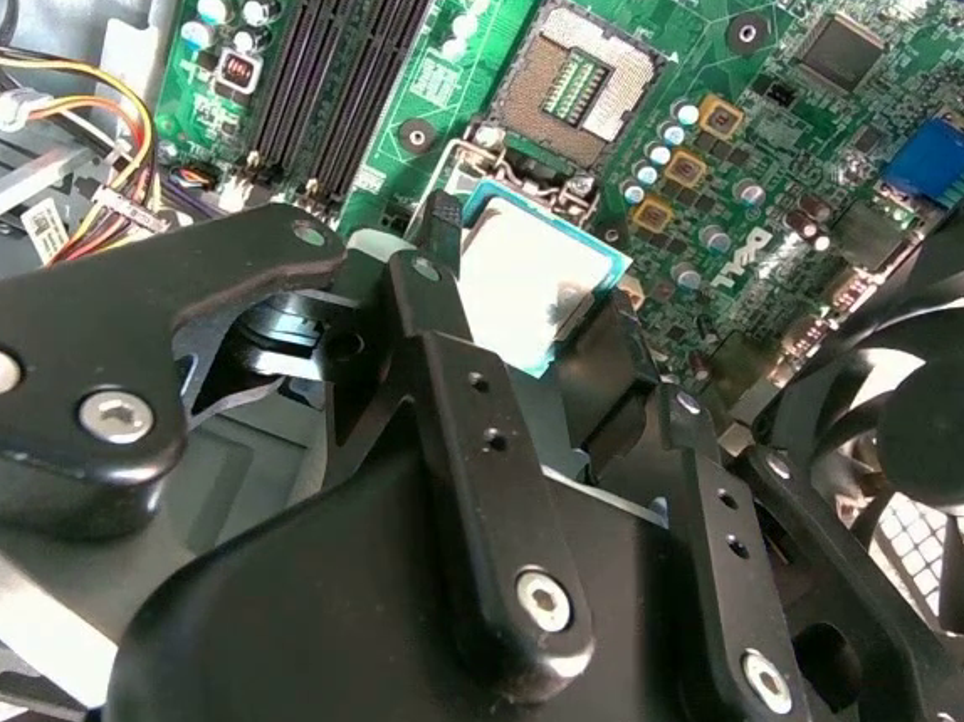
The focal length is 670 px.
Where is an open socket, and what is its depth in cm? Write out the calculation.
Pixel: (581, 83)
Edge pixels: (544, 147), (609, 24)
Apparent span = √((609 - 544)² + (147 - 24)²) = 139 px
True span ≈ 4.1 cm
Depth = focal length × true span / apparent span = 670 × 4.1 / 139 = 19.8 cm
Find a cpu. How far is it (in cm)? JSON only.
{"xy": [536, 279], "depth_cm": 14.6}
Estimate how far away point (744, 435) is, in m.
0.25
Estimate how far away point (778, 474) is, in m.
0.12
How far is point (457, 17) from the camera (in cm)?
19.7
